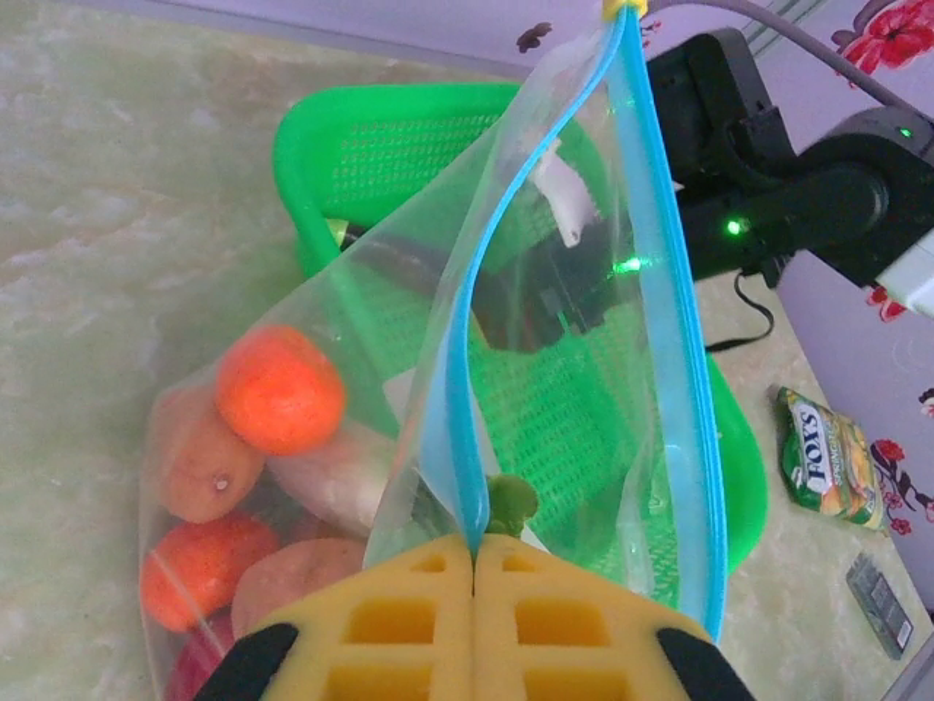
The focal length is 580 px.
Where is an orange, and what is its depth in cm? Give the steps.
Pixel: (190, 577)
Edges: (151, 616), (250, 517)
Size in the image = √((250 - 151)² + (616 - 517)²) = 140 px
True size ≈ 6.3 cm
Distance from the camera = focal length · true size / size in the image = 580 · 6.3 / 140 = 26.1 cm
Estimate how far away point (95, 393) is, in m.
0.306
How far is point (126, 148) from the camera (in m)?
0.363
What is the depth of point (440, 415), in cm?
9.0
